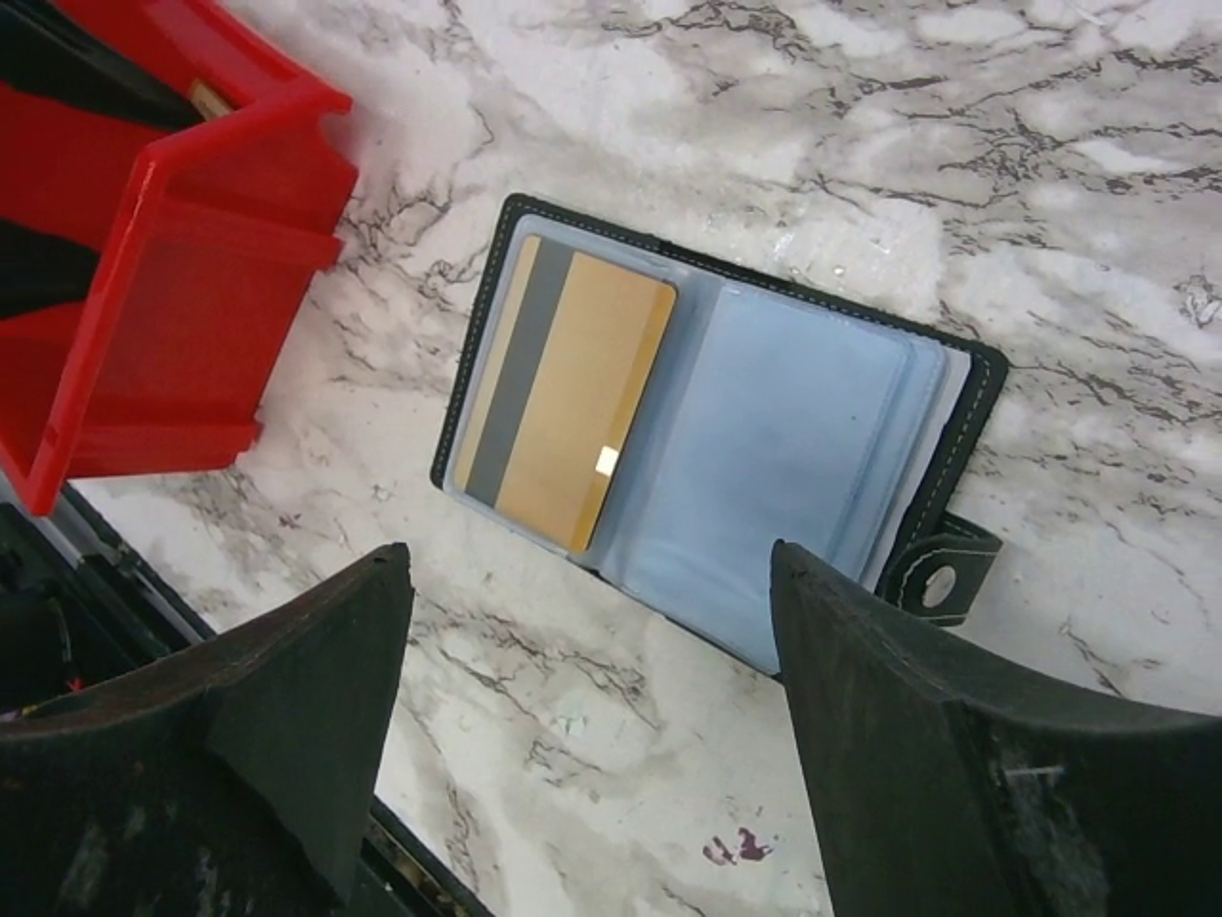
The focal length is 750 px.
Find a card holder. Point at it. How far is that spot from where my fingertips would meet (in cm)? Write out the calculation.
Where the fingertips would meet: at (587, 562), depth ~ 14.9 cm
Card holder: at (669, 409), depth ~ 21.5 cm
Forward = object depth - fingertip depth = 21.5 - 14.9 = 6.6 cm
Right of the fingertips ~ 2.1 cm
Down from the fingertips ~ -3.5 cm
Distance = sqrt(forward**2 + right**2 + down**2) = sqrt(6.6**2 + 2.1**2 + (-3.5)**2) = 7.8 cm
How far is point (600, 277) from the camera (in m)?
0.219
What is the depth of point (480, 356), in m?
0.246
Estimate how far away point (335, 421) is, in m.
0.300
